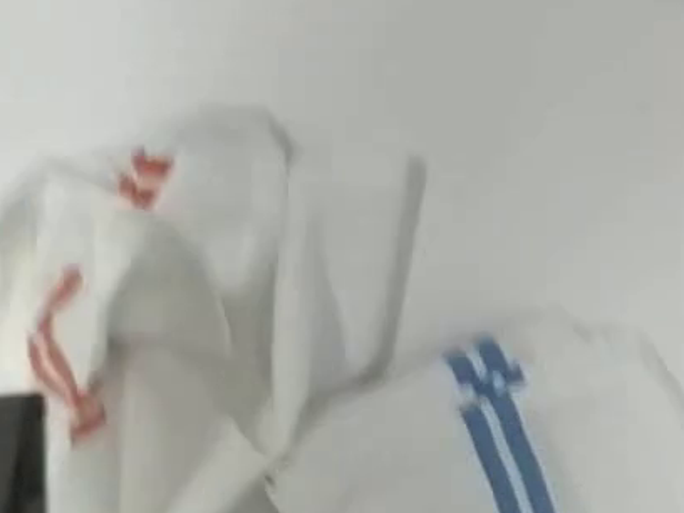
What's the depth of the surface at (540,193) in this frame (cm)? A rough figure will do. Digits only.
58

Find the depth of the surface at (222,0). Report lengths in cm. A rough figure will do. Digits only.
58

Check whether the distance from the camera to the surface at (10,312) is below 100 cm.
Yep.

Quick check: how far is the surface at (10,312) from the surface at (642,394) (cm)? A rough figure will do. Digits only.
29

What distance separates the surface at (550,245) from the camera (cm)? A rough figure will do. Digits only.
58

How far is the surface at (79,165) from where the picture was taken (cm)? A rough figure will do. Digits only.
59

Can you tell how far the surface at (674,76) is from the camera (cm)? A rough figure will do. Digits only.
58

